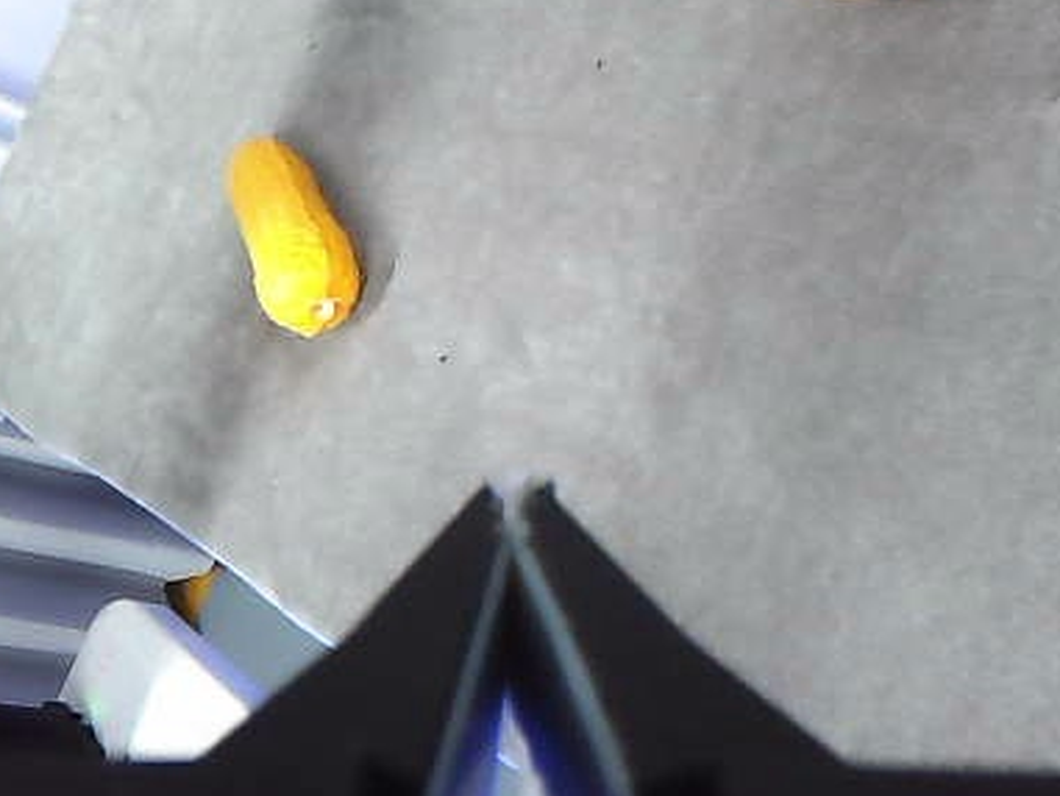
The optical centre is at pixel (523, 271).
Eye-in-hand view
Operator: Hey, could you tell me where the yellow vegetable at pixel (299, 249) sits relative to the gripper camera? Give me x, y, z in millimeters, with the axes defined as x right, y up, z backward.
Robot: (-98, 10, -549)
